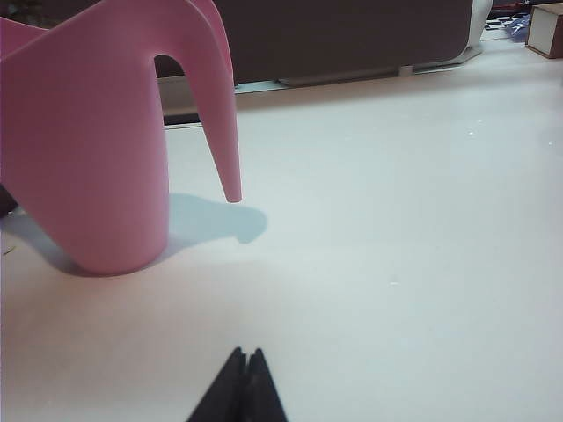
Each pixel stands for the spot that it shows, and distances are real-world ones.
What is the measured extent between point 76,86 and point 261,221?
0.205 m

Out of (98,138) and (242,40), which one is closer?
(98,138)

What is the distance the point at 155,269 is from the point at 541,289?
303 mm

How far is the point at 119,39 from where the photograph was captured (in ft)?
0.781

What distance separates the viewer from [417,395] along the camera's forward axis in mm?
229

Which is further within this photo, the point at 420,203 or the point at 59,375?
the point at 420,203

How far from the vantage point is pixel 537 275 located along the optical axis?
294mm

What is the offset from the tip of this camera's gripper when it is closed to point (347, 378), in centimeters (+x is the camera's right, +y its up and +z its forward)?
(4.6, -6.5, 14.7)

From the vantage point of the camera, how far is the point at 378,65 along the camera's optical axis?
726 millimetres

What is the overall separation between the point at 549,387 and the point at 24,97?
13.51 inches

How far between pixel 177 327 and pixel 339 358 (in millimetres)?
120

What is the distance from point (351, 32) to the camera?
0.693 metres

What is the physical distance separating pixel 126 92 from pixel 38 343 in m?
0.196

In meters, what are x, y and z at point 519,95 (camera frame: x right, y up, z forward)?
(0.345, 0.170, 0.596)

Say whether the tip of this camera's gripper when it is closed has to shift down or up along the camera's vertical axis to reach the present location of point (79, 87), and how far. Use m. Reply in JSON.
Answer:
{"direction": "up", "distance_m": 0.110}

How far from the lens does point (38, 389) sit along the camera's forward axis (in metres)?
0.262

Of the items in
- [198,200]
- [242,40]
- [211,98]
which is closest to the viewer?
[211,98]

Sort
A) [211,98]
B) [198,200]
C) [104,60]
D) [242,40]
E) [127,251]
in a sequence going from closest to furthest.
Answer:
[104,60]
[211,98]
[127,251]
[198,200]
[242,40]

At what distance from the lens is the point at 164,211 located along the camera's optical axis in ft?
1.130

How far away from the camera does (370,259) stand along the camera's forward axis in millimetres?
330

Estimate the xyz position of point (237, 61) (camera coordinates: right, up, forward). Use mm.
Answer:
(-88, 269, 724)

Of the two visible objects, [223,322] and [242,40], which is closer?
[223,322]

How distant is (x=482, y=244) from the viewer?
1.081 ft

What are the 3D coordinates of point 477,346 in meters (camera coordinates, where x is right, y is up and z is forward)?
(0.119, -0.086, 0.251)

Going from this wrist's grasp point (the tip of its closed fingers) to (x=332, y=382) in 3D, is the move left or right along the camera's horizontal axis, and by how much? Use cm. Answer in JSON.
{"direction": "right", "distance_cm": 3.7}

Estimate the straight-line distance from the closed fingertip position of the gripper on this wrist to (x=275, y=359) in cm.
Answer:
17.5

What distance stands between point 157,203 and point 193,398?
15.5cm
